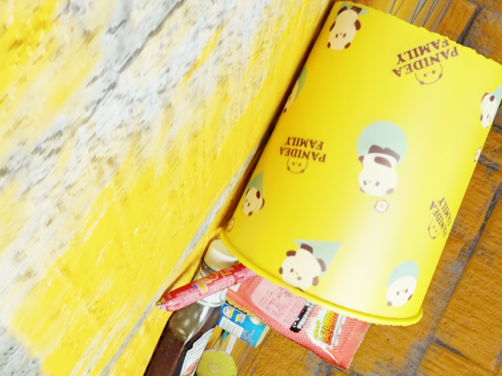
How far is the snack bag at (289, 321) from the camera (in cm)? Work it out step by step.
Edges: (231, 287), (358, 347)
Real size ≈ 19.2 cm
Size in pixels = √((358 - 231)² + (347 - 287)²) = 140 px
Focal length ≈ 670 px
Distance = focal length · real size / size in pixels = 670 · 19.2 / 140 = 91.9 cm
